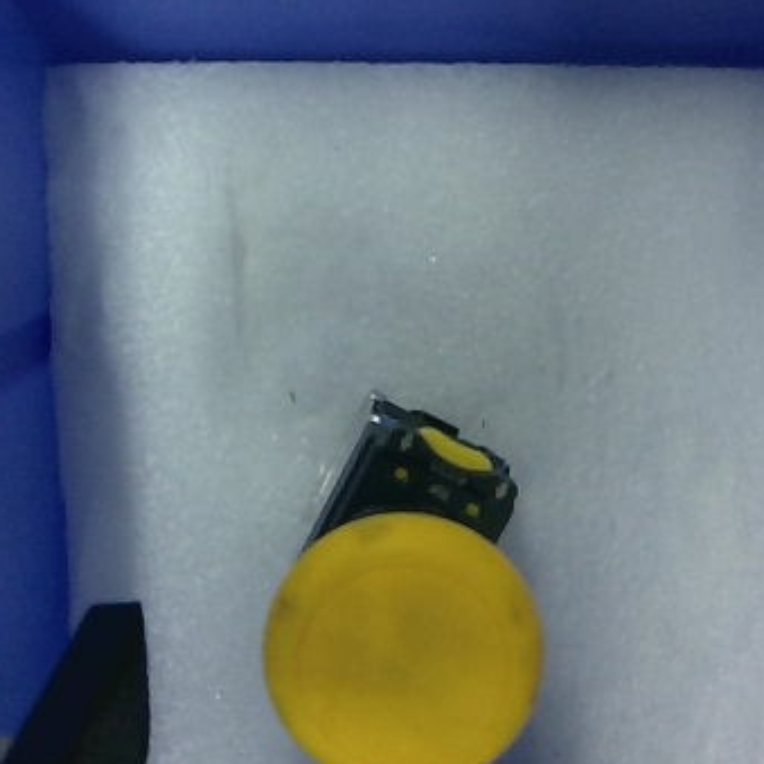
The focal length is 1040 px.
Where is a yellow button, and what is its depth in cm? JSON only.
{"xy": [402, 632], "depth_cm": 14.0}
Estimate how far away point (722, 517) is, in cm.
22.1
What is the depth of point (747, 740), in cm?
22.6
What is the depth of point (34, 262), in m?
0.210
